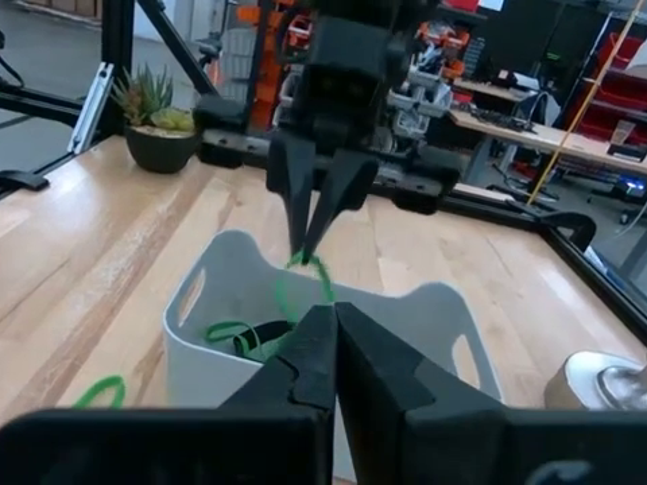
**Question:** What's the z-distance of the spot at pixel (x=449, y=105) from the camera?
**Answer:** 2.080 m, roughly.

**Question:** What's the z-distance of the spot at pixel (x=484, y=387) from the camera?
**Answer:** 0.261 m, roughly.

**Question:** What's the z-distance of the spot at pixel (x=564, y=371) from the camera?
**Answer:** 0.373 m, roughly.

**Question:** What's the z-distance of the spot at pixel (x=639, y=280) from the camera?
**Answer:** 2.803 m, roughly.

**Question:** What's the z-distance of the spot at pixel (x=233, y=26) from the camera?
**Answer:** 2.621 m, roughly.

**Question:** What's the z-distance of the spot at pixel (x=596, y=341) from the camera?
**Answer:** 0.490 m, roughly.

